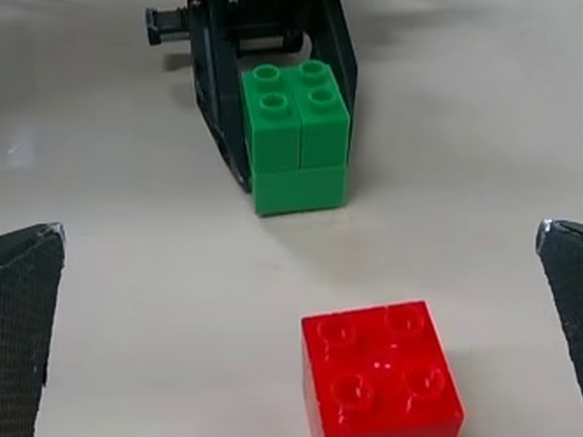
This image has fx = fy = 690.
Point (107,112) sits 26.9 centimetres from the camera.
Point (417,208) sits 23.3 centimetres from the camera.
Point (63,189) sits 24.4 centimetres from the camera.
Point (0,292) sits 7.4 centimetres from the camera.
